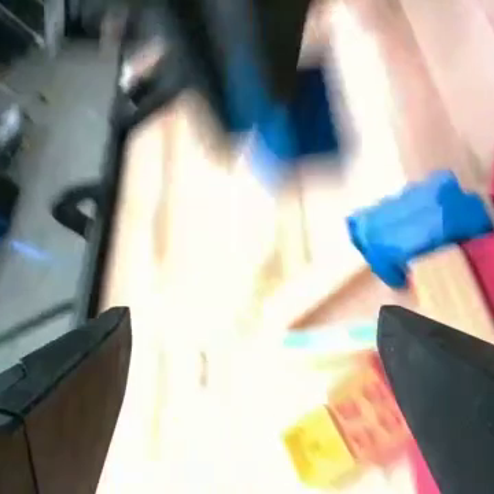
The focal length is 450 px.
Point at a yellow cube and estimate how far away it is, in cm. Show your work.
Pixel: (325, 464)
Endpoints: (293, 464), (341, 437)
Size in the image = √((341 − 293)² + (464 − 437)²) = 55 px
Actual size ≈ 3.0 cm
Distance from the camera = focal length × actual size ÷ size in the image = 450 × 3.0 ÷ 55 = 24.5 cm
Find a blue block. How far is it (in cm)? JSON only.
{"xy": [432, 217], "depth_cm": 23.5}
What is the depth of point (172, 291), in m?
0.41
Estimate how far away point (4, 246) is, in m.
3.30
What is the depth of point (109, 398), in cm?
8.9
